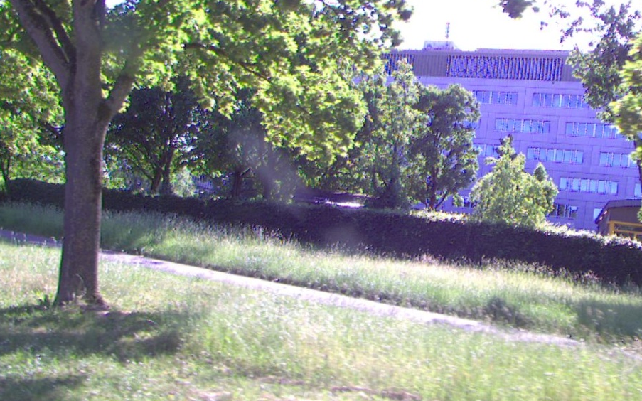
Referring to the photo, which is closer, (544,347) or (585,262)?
(544,347)

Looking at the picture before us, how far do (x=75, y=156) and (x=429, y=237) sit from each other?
907 inches

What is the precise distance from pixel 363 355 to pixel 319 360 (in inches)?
23.4

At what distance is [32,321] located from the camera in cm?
815

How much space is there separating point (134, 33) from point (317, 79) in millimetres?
4245

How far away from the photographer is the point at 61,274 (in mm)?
9423

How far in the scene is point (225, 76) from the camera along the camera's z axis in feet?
47.2

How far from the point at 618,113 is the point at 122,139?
4231 centimetres

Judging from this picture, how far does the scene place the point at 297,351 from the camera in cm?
687

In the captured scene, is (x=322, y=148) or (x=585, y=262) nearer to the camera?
(x=322, y=148)

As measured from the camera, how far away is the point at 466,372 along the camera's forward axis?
6.19 metres

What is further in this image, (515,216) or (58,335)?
(515,216)

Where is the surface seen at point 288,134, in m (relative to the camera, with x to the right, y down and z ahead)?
(-0.57, -1.17, 13.55)

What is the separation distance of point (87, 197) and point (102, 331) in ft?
7.19

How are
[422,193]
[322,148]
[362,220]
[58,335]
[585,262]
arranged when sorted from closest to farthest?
[58,335], [322,148], [585,262], [362,220], [422,193]

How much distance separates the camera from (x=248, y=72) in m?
11.7

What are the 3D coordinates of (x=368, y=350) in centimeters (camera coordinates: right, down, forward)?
(47, 142, 683)

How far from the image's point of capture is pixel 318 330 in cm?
745

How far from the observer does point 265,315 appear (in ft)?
22.6

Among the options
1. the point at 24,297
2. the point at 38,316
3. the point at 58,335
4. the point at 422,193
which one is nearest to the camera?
the point at 58,335

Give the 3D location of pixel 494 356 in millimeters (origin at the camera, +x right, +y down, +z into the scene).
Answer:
(1690, 1459, 6593)

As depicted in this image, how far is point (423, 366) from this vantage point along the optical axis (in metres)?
6.71

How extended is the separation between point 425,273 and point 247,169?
29.3 metres
